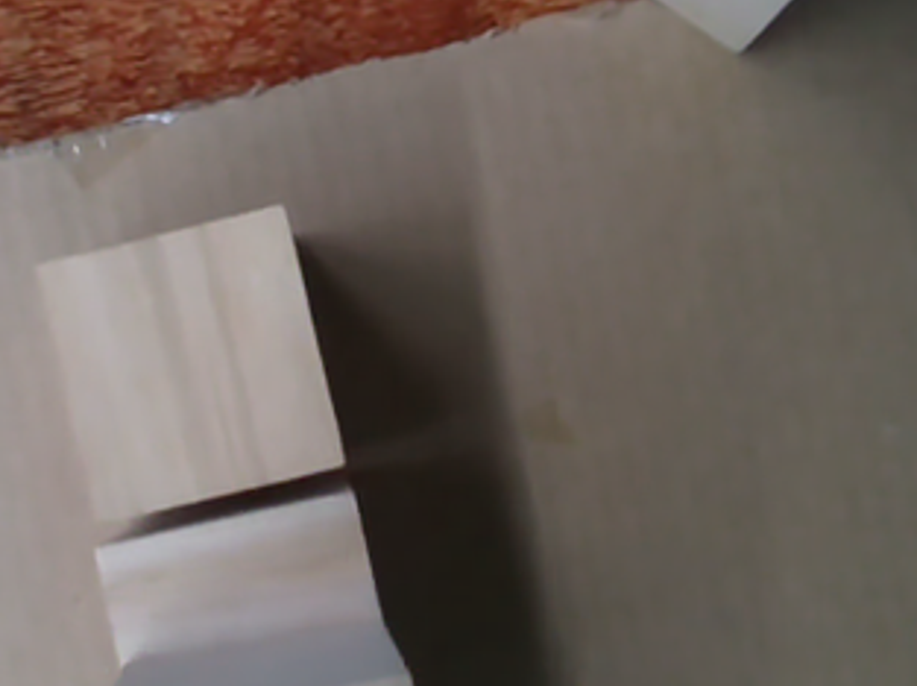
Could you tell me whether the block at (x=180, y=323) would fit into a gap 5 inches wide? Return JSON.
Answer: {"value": true}
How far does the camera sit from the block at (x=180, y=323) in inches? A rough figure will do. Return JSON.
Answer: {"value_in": 12}
